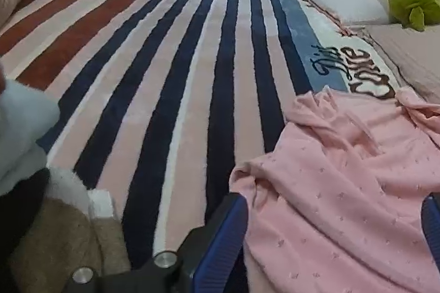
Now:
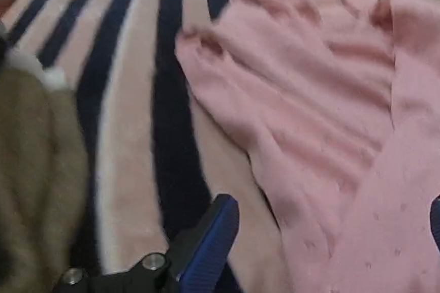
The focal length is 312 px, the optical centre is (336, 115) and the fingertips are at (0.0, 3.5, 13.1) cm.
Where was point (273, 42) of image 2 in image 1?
[328, 188]
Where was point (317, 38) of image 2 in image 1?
[373, 177]
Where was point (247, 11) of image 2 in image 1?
[302, 146]
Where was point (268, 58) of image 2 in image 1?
[322, 207]
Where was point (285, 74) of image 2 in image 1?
[340, 225]
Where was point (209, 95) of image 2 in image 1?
[264, 254]
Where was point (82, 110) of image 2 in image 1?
[131, 247]
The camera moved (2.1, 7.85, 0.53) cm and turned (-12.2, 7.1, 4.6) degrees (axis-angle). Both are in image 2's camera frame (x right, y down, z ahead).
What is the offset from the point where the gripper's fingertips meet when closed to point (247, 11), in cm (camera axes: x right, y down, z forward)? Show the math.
Same point in image 1: (302, 146)
Lens distortion: too large to triangulate
Depth by eye ≈ 31.0 cm
Right of the camera ≈ -9.5 cm
Down from the camera ≈ -11.1 cm
From the fingertips = (right, down, depth) − fingertips = (-9.5, -11.1, 31.0) − (0.0, 3.5, 13.1) = (-9.5, -14.6, 17.9) cm
Between the fingers? no
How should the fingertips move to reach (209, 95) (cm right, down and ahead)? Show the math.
Same point in image 1: (264, 254)
Lens distortion: too large to triangulate
Depth by eye ≈ 22.8 cm
Right of the camera ≈ -9.9 cm
Down from the camera ≈ -1.6 cm
From the fingertips = (right, down, depth) − fingertips = (-9.9, -1.6, 22.8) − (0.0, 3.5, 13.1) = (-9.9, -5.1, 9.7) cm
Between the fingers? no
